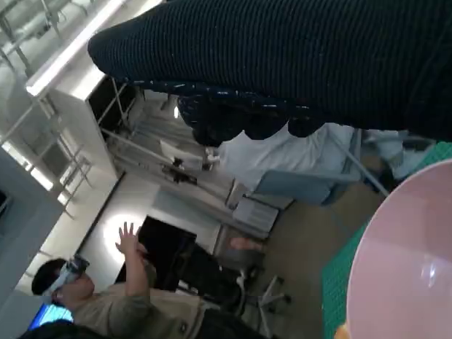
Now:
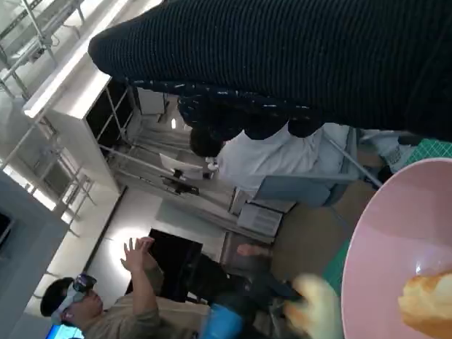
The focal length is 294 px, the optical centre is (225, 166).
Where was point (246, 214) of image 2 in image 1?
[242, 208]
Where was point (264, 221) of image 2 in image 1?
[260, 216]
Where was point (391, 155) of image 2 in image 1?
[394, 159]
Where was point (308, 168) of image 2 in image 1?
[311, 165]
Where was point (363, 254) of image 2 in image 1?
[371, 255]
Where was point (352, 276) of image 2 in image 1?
[359, 277]
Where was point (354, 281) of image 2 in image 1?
[361, 282]
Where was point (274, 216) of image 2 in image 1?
[270, 212]
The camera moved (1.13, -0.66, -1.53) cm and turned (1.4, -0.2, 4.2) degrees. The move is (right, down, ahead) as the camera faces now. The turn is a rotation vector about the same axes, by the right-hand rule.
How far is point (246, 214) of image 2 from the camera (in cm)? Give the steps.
In image 1: (242, 208)
Lens distortion: small
Corrected for the turn = (242, 208) rotated by (-1.4, 0.2, -4.2) degrees = (246, 214)
Parallax in x = 246 - 246 = 0 px, too small to triangulate
Depth by eye: about 404.8 cm
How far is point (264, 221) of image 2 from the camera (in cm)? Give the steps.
In image 1: (260, 216)
Lens distortion: small
Corrected for the turn = (260, 216) rotated by (-1.4, 0.2, -4.2) degrees = (265, 221)
Parallax in x = 265 - 264 = 1 px, too small to triangulate
Depth by eye: about 402.7 cm
